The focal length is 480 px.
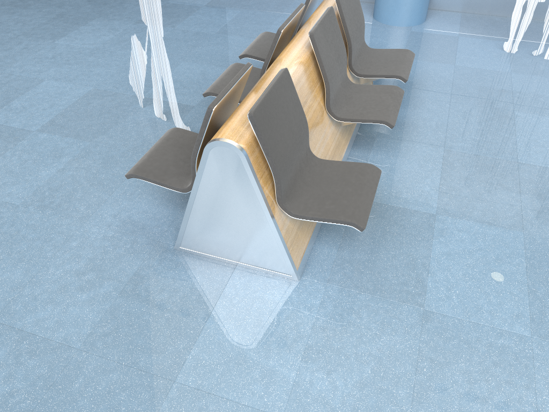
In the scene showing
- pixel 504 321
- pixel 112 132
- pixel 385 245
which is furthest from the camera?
pixel 112 132

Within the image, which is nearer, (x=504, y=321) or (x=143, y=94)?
(x=504, y=321)

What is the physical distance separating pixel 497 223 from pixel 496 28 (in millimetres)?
3273

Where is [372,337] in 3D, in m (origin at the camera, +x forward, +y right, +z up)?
(2.22, 0.46, -0.62)

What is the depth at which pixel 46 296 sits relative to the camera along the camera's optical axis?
2.41 m

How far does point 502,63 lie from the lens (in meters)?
4.48

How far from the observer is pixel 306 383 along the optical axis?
2.05 m

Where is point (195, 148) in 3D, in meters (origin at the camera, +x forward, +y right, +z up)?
(2.25, -0.37, 0.27)

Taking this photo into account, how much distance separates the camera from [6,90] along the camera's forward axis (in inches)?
161

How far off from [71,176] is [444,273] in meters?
2.42

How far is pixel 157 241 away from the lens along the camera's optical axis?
271 cm

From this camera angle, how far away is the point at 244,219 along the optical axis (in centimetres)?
233

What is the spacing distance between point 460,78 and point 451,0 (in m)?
1.78

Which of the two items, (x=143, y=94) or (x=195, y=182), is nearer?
(x=195, y=182)

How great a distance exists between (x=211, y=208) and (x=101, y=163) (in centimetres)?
132

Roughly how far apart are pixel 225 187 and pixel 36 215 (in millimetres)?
1378

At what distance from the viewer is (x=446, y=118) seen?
3.72 meters

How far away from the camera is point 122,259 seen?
103 inches

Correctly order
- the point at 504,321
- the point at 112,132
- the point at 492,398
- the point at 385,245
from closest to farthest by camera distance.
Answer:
the point at 492,398 → the point at 504,321 → the point at 385,245 → the point at 112,132

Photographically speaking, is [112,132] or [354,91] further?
[112,132]

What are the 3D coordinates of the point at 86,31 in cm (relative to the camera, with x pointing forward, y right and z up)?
(512, -202, 187)

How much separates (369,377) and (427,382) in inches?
9.7

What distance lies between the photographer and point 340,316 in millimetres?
2315
